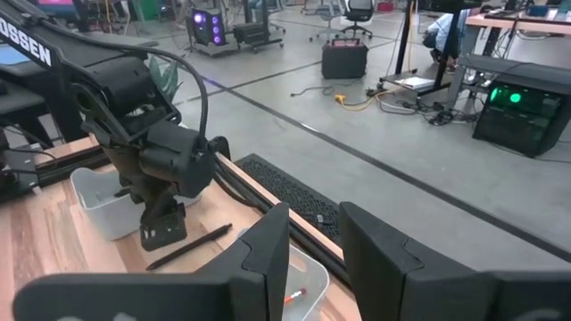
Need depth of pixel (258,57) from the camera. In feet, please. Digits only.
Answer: 15.0
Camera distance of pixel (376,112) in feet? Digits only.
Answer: 9.3
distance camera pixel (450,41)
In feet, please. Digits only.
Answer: 9.0
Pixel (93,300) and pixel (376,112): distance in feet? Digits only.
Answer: 9.8
